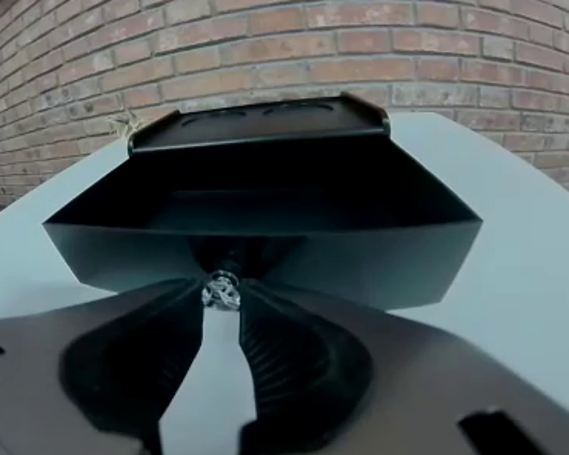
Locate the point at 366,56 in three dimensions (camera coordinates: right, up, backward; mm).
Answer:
(190, 337, -397)

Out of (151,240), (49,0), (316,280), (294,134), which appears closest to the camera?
(151,240)

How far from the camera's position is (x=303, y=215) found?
20.2cm

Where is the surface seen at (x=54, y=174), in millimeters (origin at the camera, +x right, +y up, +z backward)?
(-845, 150, -581)

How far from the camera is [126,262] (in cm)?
12.3

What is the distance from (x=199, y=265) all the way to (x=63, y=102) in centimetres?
76.2

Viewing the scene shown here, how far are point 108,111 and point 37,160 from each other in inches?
18.67

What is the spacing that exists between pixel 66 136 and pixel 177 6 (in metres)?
0.549

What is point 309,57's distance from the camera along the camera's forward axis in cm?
39.9

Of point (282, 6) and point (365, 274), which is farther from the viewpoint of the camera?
point (282, 6)

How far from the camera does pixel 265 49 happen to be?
38.6cm

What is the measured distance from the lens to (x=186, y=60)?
0.389 metres

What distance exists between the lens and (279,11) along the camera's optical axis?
1.103ft

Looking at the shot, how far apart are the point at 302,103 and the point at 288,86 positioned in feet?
0.760

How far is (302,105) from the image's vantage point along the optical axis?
0.834 ft

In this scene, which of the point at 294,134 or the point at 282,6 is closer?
the point at 294,134

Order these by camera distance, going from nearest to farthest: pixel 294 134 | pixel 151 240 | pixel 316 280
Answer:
1. pixel 151 240
2. pixel 316 280
3. pixel 294 134

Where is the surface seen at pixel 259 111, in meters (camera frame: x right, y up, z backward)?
(-0.026, 0.133, -0.245)

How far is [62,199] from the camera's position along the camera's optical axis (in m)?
0.252

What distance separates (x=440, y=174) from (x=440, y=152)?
6.6cm

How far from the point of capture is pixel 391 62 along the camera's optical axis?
1.325ft

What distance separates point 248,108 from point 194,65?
0.943 ft

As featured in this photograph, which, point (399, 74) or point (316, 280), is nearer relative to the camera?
point (316, 280)
